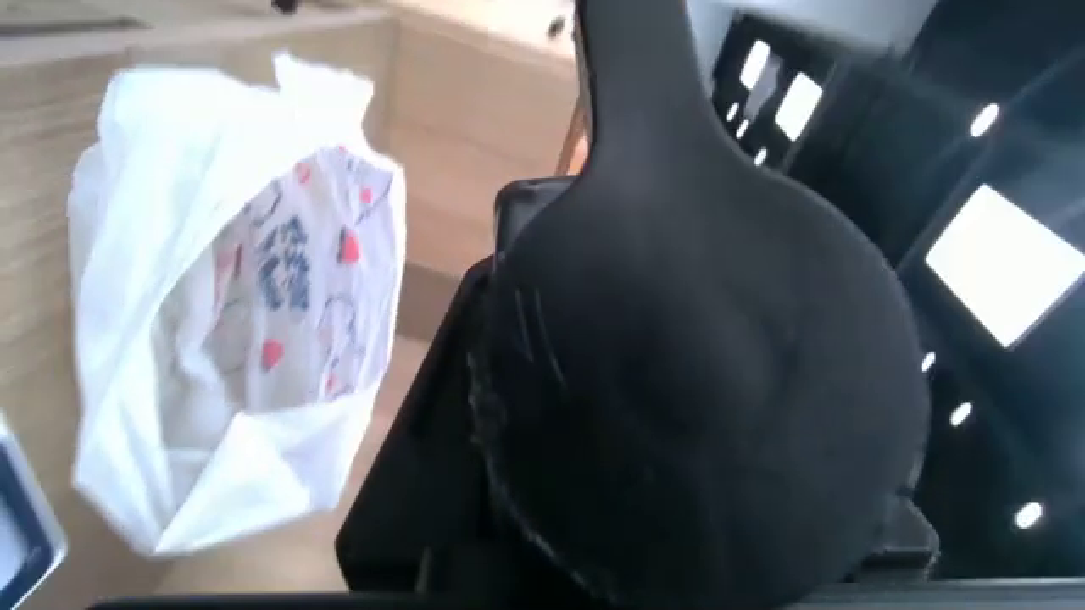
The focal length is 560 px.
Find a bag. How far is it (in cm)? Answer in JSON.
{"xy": [238, 358], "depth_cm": 50.8}
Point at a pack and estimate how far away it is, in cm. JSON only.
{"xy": [292, 288], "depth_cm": 50.7}
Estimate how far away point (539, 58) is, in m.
0.707
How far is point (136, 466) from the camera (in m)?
0.352
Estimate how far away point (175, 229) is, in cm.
28.6
